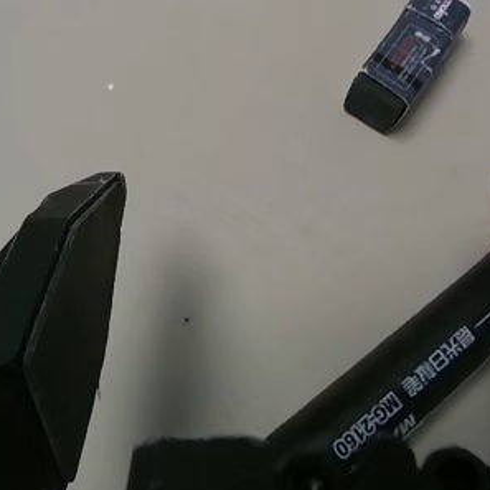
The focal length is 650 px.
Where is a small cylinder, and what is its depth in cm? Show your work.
Position in the image: (418, 370)
Edges: (386, 340), (439, 403)
Size in the image = sqrt((439 - 386)**2 + (403 - 340)**2) = 82 px
Real size ~ 1.7 cm
Distance from the camera = focal length * real size / size in the image = 650 * 1.7 / 82 = 13.5 cm
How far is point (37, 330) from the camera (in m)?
0.080
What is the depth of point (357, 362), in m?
0.149
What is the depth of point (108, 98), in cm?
16.8
